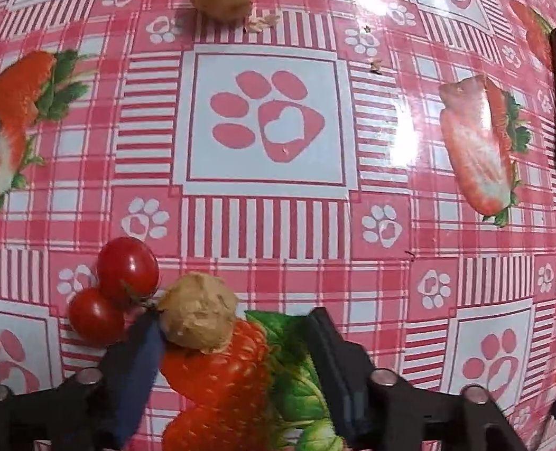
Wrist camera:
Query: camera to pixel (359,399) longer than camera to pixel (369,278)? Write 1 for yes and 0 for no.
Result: 0
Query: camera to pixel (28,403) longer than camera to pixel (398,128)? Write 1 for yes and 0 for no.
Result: 0
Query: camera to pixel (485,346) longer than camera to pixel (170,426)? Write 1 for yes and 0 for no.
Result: 1
